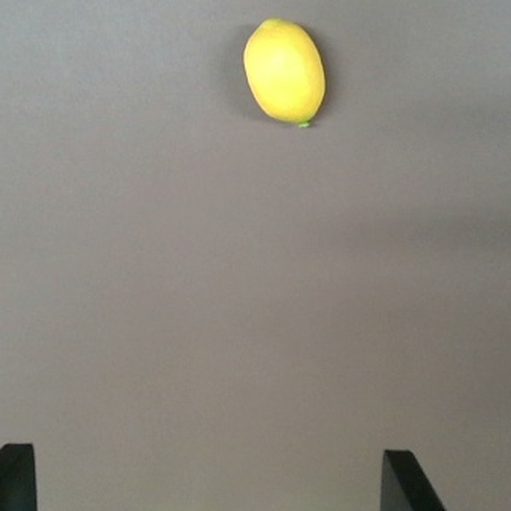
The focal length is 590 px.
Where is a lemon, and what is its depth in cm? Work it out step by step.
Location: (285, 72)
Endpoints: (273, 19), (296, 123)
Apparent size = sqrt((296 - 273)^2 + (123 - 19)^2) = 107 px
True size ≈ 8.6 cm
Distance = focal length * true size / apparent size = 590 * 8.6 / 107 = 47.4 cm
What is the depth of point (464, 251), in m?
0.566
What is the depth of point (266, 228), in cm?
57.4
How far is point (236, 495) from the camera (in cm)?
67.9
